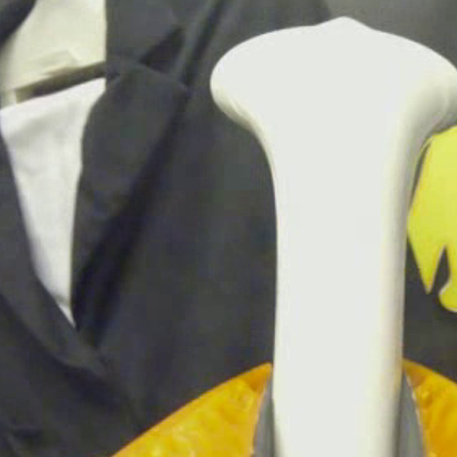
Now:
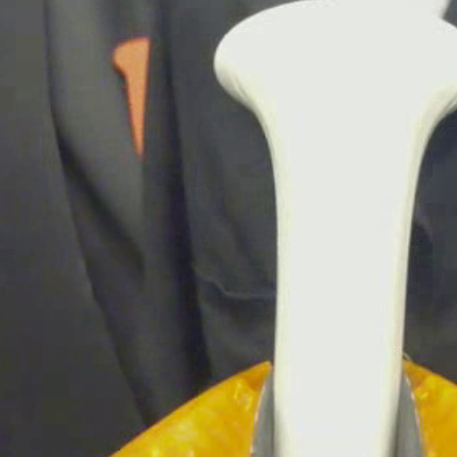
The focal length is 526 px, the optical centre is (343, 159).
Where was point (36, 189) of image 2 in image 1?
out of view
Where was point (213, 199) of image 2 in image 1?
out of view
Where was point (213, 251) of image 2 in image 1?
out of view
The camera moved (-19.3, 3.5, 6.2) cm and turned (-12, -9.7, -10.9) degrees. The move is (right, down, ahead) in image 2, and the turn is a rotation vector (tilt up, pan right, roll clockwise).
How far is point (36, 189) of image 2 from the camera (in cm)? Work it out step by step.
Match in image 1: out of view, so can't triangulate
Estimated depth ≈ 87.2 cm
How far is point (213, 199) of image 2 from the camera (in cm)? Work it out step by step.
Match in image 1: out of view, so can't triangulate
Estimated depth ≈ 38.3 cm
